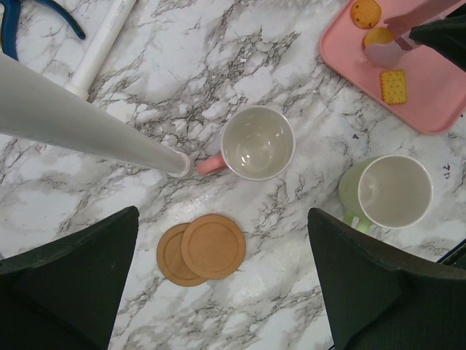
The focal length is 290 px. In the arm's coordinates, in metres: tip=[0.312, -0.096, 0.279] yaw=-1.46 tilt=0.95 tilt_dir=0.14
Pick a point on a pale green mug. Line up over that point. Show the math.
Pale green mug: pixel (386, 191)
Going straight down, the gripper lands at: (238, 205)
Gap right in the picture ≈ 0.199 m
Gap up in the picture ≈ 0.018 m
Picture right, in the arm's axes = (cos(yaw), sin(yaw)) = (cos(-1.46), sin(-1.46)) = (0.111, -0.994)
Picture up, in the arm's axes = (-sin(yaw), cos(yaw)) = (0.994, 0.111)
Move = gap right × picture right + gap up × picture up = 0.199 × (0.111, -0.994) + 0.018 × (0.994, 0.111) = (0.040, -0.196) m
Goal = tip + move = (0.312, -0.096) + (0.040, -0.196) = (0.352, -0.292) m
Length of the move = √(0.040² + (-0.196)²) = 0.200 m
Already lined up (within 0.02 m)? 0.200 ≥ 0.02, so no
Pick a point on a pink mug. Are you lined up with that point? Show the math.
Pink mug: pixel (258, 141)
Going straight down, the gripper lands at: (238, 205)
Gap right in the picture ≈ 0.029 m
Gap up in the picture ≈ 0.089 m
Picture right, in the arm's axes = (cos(yaw), sin(yaw)) = (cos(-1.46), sin(-1.46)) = (0.111, -0.994)
Picture up, in the arm's axes = (-sin(yaw), cos(yaw)) = (0.994, 0.111)
Move = gap right × picture right + gap up × picture up = 0.029 × (0.111, -0.994) + 0.089 × (0.994, 0.111) = (0.092, -0.019) m
Goal = tip + move = (0.312, -0.096) + (0.092, -0.019) = (0.404, -0.115) m
Length of the move = √(0.092² + (-0.019)²) = 0.094 m
Lined up (within 0.02 m)? 0.094 ≥ 0.02, so no
